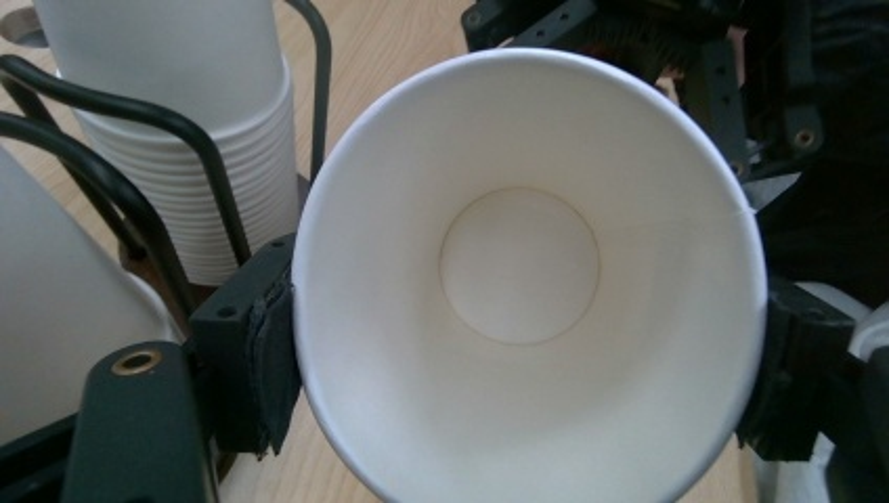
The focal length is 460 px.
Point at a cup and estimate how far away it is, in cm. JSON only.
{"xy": [518, 260], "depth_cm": 12.5}
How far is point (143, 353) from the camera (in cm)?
6.6
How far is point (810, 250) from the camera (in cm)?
33.0
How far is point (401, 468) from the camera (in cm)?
7.5
